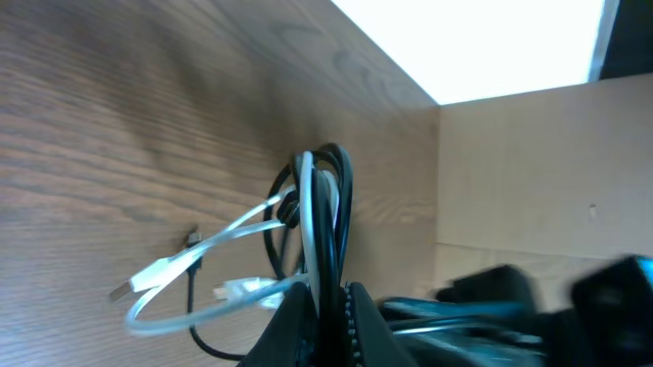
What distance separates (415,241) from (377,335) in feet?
2.634

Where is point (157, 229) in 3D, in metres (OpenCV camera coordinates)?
(-0.154, 0.041, 0.297)

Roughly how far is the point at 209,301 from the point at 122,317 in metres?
0.084

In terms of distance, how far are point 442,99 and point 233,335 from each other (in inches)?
32.77

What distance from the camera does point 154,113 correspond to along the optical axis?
29.4 centimetres

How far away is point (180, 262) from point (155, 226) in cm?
3.9

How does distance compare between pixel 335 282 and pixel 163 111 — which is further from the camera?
pixel 163 111

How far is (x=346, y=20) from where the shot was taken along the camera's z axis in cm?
56.0

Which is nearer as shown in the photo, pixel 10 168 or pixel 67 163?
pixel 10 168

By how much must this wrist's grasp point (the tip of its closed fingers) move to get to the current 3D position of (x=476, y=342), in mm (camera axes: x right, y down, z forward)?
(67, 37, 52)

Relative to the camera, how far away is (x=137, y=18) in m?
0.282

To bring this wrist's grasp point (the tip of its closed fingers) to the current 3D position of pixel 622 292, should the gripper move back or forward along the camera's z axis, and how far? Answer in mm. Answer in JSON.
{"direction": "forward", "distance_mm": 49}

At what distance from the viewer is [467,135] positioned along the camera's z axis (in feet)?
3.064

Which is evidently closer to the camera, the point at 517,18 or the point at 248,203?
the point at 248,203

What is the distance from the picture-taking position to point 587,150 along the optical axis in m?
0.765

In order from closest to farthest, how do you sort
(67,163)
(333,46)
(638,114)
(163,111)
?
(67,163) < (163,111) < (333,46) < (638,114)

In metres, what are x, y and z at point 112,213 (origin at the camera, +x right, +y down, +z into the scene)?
(-0.175, 0.024, 0.266)

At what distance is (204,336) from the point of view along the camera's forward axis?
337mm

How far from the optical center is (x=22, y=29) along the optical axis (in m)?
0.222

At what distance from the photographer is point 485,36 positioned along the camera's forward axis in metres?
0.620

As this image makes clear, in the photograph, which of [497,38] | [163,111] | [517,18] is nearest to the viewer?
[163,111]

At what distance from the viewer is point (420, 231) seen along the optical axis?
85.7cm

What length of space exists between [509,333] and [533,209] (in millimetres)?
791

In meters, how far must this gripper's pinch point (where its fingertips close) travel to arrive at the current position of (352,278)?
0.499

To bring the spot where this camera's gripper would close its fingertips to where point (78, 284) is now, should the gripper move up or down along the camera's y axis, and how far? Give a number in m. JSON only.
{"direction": "down", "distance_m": 0.042}

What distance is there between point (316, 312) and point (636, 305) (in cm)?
14.2

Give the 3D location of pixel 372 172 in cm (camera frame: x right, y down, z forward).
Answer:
(8.5, -2.1, 64.1)
